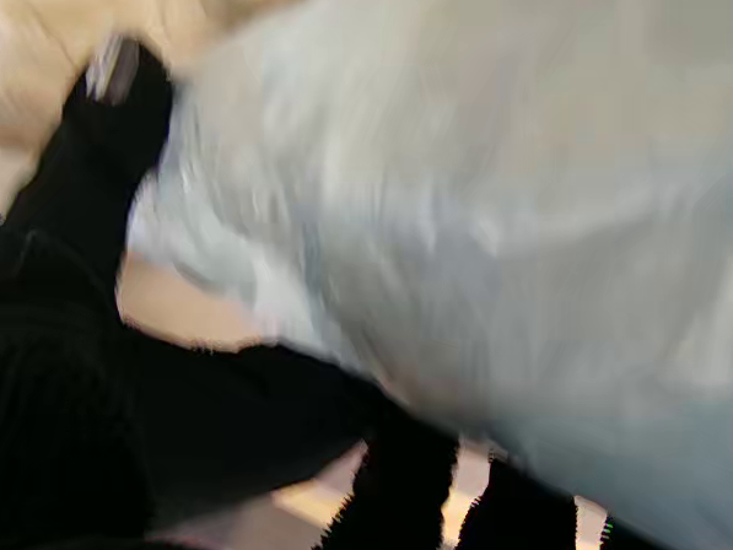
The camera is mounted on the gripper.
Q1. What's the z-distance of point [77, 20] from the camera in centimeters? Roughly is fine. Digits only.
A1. 25

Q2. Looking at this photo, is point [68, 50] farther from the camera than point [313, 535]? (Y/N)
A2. N

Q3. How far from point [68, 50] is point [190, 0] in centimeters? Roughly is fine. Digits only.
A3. 10

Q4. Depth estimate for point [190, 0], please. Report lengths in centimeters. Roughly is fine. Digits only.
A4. 20

